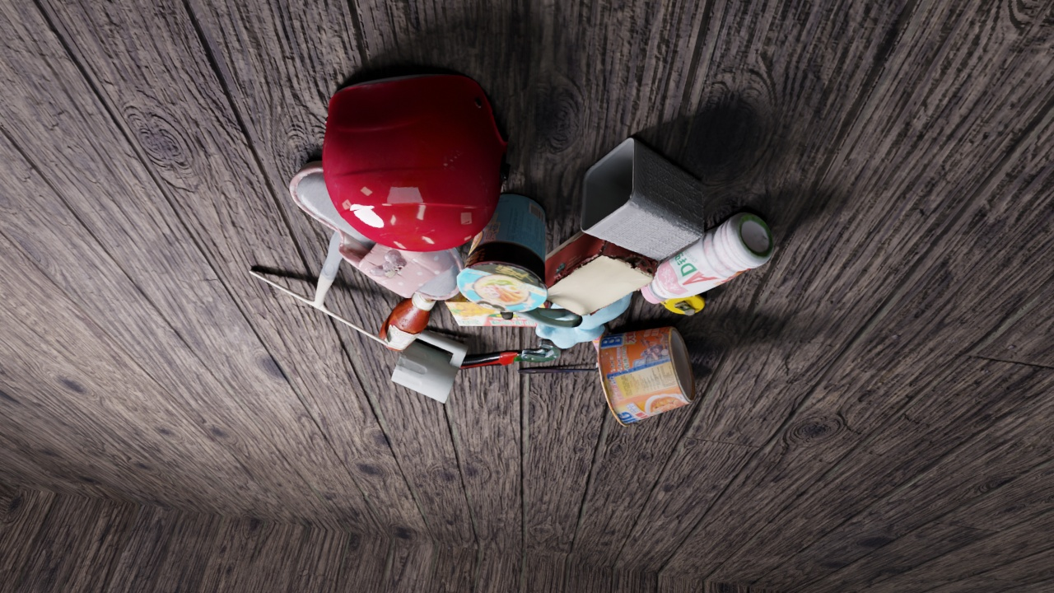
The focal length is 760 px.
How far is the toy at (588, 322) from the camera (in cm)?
111.9
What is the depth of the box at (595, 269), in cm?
95.7
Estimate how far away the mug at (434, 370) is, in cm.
131.7
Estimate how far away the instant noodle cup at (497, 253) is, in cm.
94.1
